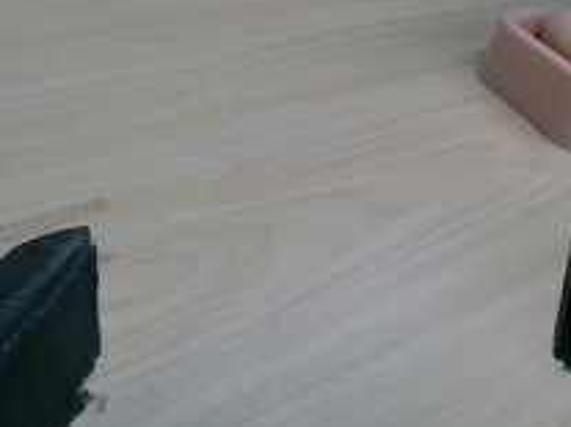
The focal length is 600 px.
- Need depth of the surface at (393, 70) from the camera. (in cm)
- about 32.2 centimetres
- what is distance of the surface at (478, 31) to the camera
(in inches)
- about 14.5 inches
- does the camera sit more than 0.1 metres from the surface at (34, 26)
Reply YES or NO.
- YES
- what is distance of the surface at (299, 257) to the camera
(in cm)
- about 21.8 centimetres
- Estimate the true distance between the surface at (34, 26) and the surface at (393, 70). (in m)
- about 0.189 metres
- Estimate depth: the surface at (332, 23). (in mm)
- about 351 millimetres
